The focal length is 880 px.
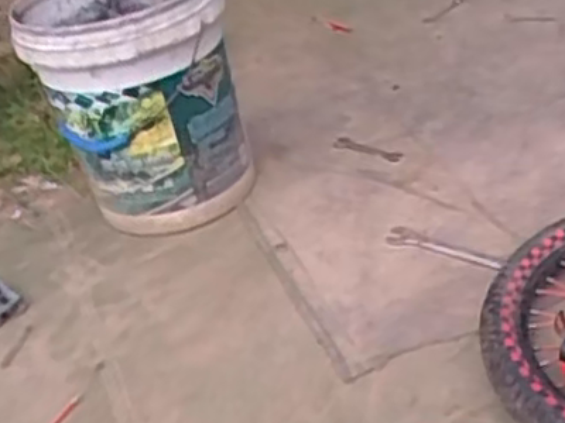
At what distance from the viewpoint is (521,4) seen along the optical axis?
1.948 m

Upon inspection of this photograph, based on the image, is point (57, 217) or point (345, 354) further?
point (57, 217)

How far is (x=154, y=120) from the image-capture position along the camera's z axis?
4.501ft

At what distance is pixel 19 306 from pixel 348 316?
0.501 m

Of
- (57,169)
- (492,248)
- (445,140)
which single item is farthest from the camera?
(57,169)

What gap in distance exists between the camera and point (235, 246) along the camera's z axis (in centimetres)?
144.4

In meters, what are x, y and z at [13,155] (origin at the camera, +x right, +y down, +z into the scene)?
(-0.507, -0.107, 1.788)

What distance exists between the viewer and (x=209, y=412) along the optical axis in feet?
3.678

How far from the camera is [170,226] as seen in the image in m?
1.495

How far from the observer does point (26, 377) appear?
1.237 meters

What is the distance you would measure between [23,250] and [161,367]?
0.406 meters

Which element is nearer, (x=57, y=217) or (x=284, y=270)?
(x=284, y=270)

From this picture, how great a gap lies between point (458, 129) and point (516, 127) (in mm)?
108

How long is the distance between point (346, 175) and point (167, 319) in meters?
0.404

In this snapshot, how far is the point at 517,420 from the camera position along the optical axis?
3.108ft

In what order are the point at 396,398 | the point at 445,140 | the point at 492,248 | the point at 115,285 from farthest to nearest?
the point at 445,140, the point at 115,285, the point at 492,248, the point at 396,398

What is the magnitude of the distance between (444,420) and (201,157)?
24.83 inches

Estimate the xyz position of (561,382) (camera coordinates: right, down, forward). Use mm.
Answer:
(321, 199, 985)

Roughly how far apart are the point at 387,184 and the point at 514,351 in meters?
0.534

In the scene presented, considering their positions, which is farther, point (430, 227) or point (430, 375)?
point (430, 227)

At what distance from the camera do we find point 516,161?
147.3 cm

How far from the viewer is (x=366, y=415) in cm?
109.1

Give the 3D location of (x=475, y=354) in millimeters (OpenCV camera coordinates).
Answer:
(246, 184, 1106)
